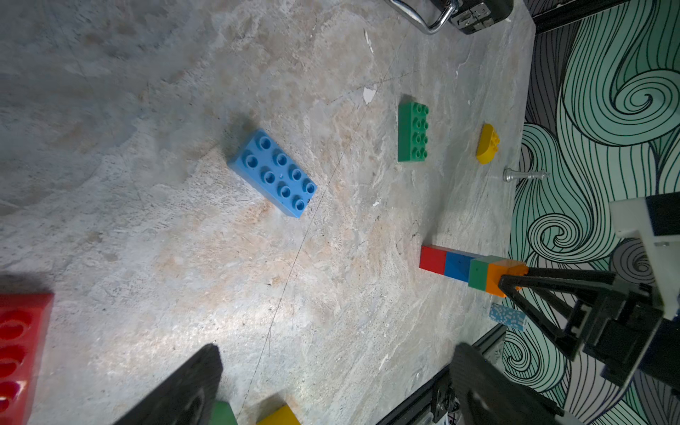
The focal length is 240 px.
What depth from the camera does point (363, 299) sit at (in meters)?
0.289

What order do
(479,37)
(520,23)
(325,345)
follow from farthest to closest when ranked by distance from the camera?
1. (520,23)
2. (479,37)
3. (325,345)

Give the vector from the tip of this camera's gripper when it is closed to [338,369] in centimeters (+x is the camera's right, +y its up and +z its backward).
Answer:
(0.3, -11.3, -17.9)

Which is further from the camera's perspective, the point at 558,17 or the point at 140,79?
the point at 558,17

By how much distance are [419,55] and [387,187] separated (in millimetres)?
169

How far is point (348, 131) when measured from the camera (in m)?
0.247

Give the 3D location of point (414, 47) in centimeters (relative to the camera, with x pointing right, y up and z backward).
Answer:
(10.0, 20.1, -30.2)

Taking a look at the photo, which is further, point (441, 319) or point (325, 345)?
point (441, 319)

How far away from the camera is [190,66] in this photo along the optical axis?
0.515ft

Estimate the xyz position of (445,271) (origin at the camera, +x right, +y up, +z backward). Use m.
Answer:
(0.150, -0.070, -0.325)

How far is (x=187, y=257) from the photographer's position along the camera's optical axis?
16.7 cm

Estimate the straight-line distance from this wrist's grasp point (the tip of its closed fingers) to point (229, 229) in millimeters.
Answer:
127

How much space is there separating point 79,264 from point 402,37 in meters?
0.352

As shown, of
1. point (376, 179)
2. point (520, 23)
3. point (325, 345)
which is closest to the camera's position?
point (325, 345)

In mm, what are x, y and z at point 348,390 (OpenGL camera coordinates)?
(15, -196, -289)

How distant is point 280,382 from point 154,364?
0.360ft

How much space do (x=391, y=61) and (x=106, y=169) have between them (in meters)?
0.282

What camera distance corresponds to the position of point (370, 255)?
288 mm

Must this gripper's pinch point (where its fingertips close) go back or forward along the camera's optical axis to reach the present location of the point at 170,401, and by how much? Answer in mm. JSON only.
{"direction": "back", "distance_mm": 28}

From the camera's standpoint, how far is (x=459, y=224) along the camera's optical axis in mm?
435

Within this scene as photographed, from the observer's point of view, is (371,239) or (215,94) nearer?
(215,94)

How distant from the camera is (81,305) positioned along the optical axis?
5.35 inches

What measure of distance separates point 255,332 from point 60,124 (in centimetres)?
17.7

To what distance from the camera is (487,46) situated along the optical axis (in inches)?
17.03

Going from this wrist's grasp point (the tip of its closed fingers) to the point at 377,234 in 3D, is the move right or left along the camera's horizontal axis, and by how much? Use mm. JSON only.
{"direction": "right", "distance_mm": 51}

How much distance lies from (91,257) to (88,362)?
0.059m

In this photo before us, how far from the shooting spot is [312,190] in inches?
7.92
